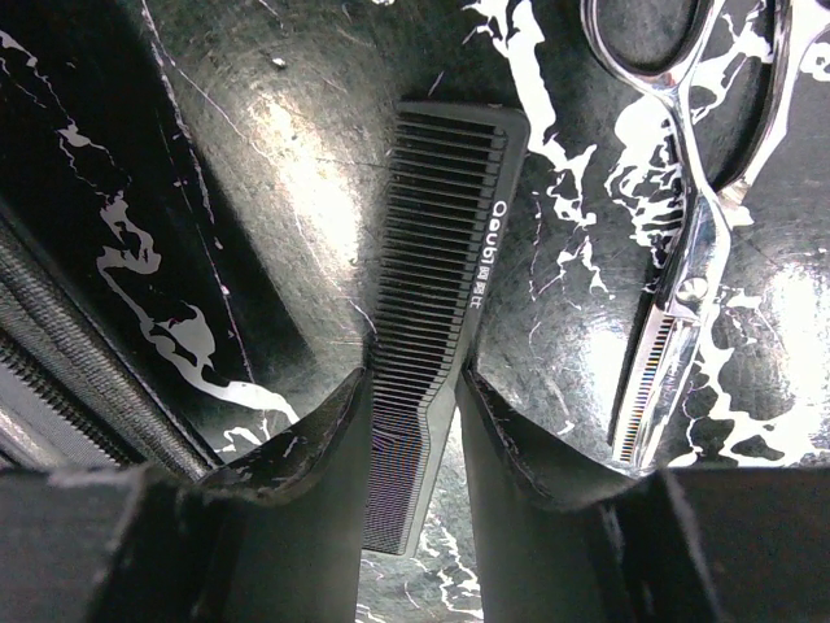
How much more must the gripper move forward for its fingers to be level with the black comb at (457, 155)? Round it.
approximately 2 cm
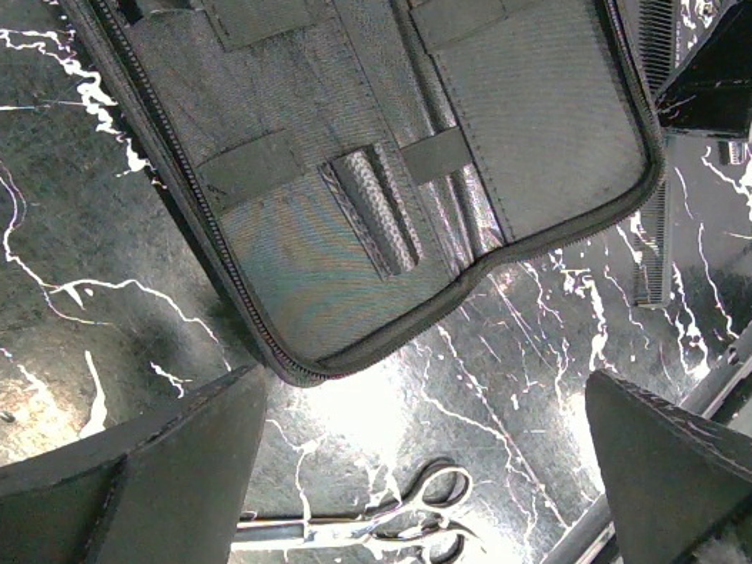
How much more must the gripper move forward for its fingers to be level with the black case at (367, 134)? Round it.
approximately 12 cm
